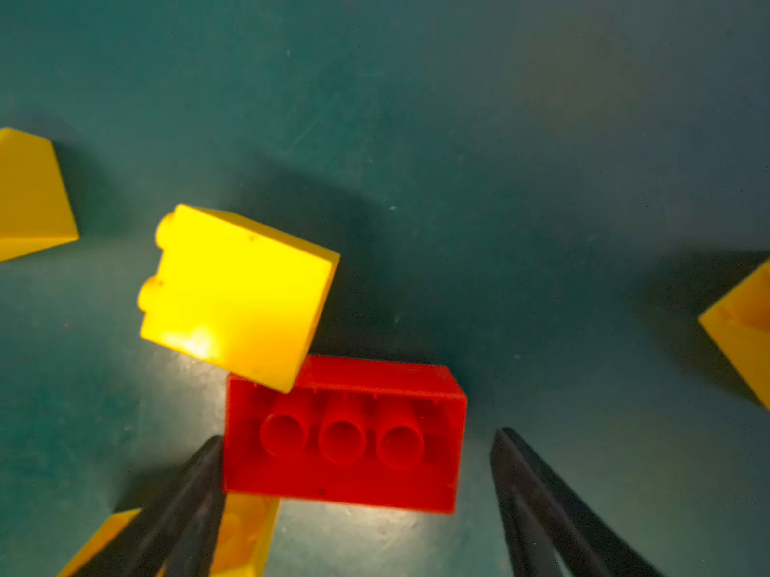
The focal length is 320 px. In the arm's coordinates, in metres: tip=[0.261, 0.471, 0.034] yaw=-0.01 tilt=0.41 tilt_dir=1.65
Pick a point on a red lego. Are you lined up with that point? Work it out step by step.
Red lego: pixel (358, 439)
Where the gripper would land: (345, 451)
Gap right in the image ≈ 0.004 m
Gap up in the image ≈ 0.009 m
Image right, in the arm's axes = (cos(yaw), sin(yaw)) = (cos(-0.01), sin(-0.01)) = (1.000, -0.010)
Image up, in the arm's axes = (-sin(yaw), cos(yaw)) = (0.010, 1.000)
Move = gap right · image right + gap up · image up = 0.004 · (1.000, -0.010) + 0.009 · (0.010, 1.000) = (0.004, 0.009) m
Goal = tip + move = (0.261, 0.471) + (0.004, 0.009) = (0.265, 0.480) m
Length of the move = √(0.004² + 0.009²) = 0.010 m
Lined up (within 0.02 m)? 0.010 < 0.02, so yes
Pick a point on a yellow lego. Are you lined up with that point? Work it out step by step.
Yellow lego: pixel (233, 297)
Where the gripper would land: (345, 451)
Gap right in the image ≈ -0.026 m
Gap up in the image ≈ 0.045 m
Image right, in the arm's axes = (cos(yaw), sin(yaw)) = (cos(-0.01), sin(-0.01)) = (1.000, -0.010)
Image up, in the arm's axes = (-sin(yaw), cos(yaw)) = (0.010, 1.000)
Move = gap right · image right + gap up · image up = -0.026 · (1.000, -0.010) + 0.045 · (0.010, 1.000) = (-0.026, 0.045) m
Goal = tip + move = (0.261, 0.471) + (-0.026, 0.045) = (0.235, 0.516) m
Length of the move = √((-0.026)² + 0.045²) = 0.052 m
Lined up (within 0.02 m)? 0.052 ≥ 0.02, so no
